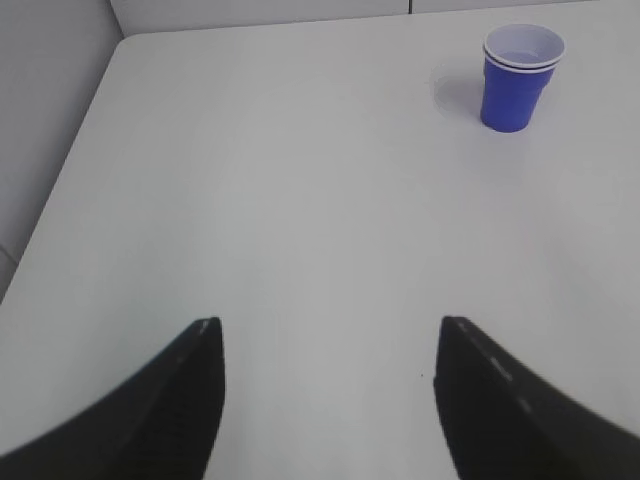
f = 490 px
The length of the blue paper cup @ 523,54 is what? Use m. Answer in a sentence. The actual length of the blue paper cup @ 523,54 is close to 0.101 m.
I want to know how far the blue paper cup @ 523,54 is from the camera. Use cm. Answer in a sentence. The blue paper cup @ 523,54 has a depth from the camera of 49.8 cm.
